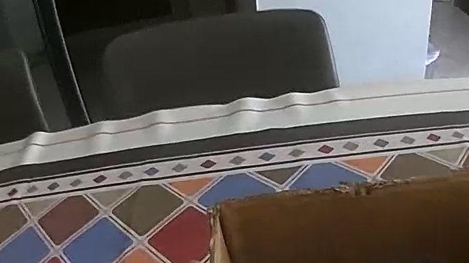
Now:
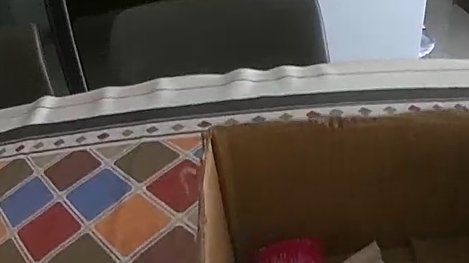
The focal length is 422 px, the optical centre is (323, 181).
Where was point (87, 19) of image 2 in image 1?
[82, 35]
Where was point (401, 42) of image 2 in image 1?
[407, 53]
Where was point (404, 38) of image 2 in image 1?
[410, 50]
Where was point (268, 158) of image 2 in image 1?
[285, 234]
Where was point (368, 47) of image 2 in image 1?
[373, 58]
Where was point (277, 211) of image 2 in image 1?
out of view
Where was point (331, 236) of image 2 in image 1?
out of view
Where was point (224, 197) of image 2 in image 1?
out of view
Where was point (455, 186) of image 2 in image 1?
out of view
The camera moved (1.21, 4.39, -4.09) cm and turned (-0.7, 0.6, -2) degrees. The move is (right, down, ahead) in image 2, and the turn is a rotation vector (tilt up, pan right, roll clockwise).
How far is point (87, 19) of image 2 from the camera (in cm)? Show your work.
Same point in image 1: (82, 35)
Lens distortion: too large to triangulate
Depth by eye ≈ 286.7 cm
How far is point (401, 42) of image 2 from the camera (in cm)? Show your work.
Same point in image 1: (407, 53)
Lens distortion: too large to triangulate
Depth by eye ≈ 150.8 cm
